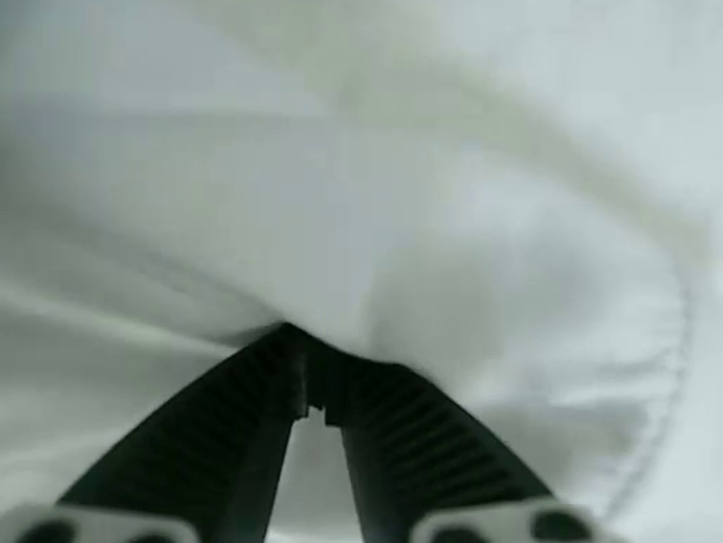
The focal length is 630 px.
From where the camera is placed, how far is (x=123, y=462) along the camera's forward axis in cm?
10.8

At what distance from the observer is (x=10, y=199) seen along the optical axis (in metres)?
0.123

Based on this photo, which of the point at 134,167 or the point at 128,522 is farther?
the point at 134,167

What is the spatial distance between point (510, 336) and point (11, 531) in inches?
3.73

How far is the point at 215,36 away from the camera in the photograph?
0.357 feet

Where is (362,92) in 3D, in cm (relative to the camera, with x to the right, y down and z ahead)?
(0.0, -3.2, 11.2)

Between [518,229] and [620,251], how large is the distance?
1.9 centimetres

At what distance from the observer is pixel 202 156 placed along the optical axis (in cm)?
11.8

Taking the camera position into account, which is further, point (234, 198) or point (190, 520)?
point (234, 198)

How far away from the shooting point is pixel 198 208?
0.122 m

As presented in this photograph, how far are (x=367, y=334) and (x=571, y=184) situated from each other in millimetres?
54

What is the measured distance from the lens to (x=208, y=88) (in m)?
0.113

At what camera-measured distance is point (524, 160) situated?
10.6 cm

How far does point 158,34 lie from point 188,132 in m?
0.018

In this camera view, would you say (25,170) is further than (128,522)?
Yes

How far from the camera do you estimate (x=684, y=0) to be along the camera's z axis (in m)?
0.088

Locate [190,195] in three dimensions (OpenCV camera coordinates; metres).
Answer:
(-0.033, -0.015, 0.120)

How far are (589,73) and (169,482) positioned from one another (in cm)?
9.2

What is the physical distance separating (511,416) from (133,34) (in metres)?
0.112

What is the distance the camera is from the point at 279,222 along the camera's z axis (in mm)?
124

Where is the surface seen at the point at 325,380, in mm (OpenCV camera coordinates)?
(-8, 25, 143)
